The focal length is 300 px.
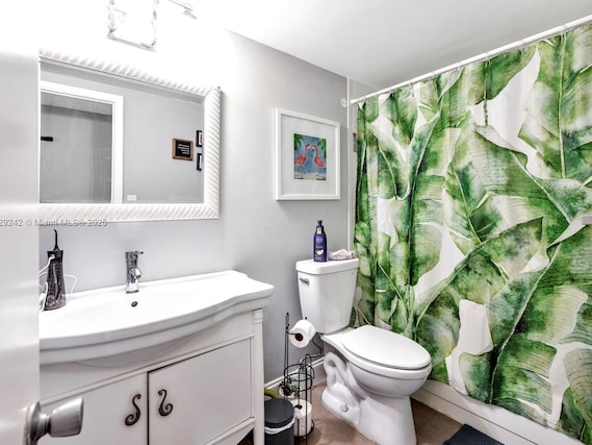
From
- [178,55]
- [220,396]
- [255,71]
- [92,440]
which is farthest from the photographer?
[255,71]

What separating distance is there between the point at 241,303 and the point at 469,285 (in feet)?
3.84

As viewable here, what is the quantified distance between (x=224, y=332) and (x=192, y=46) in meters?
1.37

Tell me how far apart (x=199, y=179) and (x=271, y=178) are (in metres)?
0.44

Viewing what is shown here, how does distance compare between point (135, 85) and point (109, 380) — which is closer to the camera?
point (109, 380)

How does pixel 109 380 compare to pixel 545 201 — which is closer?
pixel 109 380

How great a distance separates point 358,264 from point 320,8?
1.43 m

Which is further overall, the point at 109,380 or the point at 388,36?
the point at 388,36

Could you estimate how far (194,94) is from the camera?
1.52 meters

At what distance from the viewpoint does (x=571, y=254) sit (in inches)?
49.0

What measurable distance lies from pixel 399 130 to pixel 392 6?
66cm

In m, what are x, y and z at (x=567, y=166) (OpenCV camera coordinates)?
(1.16, -0.24, 1.25)

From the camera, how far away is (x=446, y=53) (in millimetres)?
1866

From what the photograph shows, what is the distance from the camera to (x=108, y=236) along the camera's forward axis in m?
1.33

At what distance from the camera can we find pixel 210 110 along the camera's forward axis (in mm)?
1554

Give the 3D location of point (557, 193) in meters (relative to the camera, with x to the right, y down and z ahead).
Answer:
(1.13, -0.13, 1.27)

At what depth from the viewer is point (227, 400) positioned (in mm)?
1235

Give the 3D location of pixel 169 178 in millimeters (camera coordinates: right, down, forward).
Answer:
(-600, -208, 1473)

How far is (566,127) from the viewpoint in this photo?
1248 millimetres

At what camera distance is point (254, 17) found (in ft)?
5.06

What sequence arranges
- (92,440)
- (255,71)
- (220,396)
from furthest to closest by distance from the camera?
(255,71) → (220,396) → (92,440)

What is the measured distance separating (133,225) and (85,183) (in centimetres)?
24

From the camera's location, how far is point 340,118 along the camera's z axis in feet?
7.15
